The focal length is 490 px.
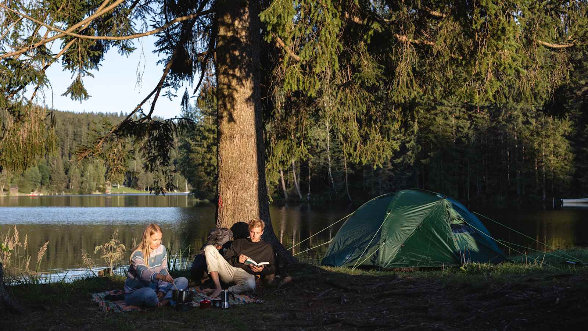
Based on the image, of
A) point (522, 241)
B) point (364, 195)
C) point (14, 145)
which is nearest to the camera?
point (14, 145)

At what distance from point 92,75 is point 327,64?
454cm

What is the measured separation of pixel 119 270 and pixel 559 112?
988 cm

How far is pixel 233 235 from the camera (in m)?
7.52

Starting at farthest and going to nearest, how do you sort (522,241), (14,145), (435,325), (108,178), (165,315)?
(522,241), (108,178), (14,145), (165,315), (435,325)

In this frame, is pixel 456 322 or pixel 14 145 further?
pixel 14 145

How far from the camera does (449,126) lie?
4397 cm

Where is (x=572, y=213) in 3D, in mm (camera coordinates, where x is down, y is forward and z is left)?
(3114, 31641, -17915)

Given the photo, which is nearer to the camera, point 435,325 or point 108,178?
point 435,325

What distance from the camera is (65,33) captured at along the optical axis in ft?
22.4

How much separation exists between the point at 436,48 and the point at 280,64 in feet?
8.78

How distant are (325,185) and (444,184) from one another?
58.1 ft

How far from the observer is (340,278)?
6.92 m

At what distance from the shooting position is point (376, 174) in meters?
46.4

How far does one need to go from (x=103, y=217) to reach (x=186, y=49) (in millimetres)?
29072

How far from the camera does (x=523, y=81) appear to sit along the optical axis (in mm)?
8781

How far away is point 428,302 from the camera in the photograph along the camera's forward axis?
5426mm

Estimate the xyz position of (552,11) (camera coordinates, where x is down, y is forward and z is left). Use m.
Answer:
(-2.81, 9.00, -4.75)

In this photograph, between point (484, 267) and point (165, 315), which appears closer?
point (165, 315)

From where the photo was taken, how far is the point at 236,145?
7691 millimetres

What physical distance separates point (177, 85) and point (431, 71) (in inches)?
209

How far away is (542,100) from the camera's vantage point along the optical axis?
11.2 metres

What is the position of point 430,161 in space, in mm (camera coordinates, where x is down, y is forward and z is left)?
(-384, 44594, -12433)
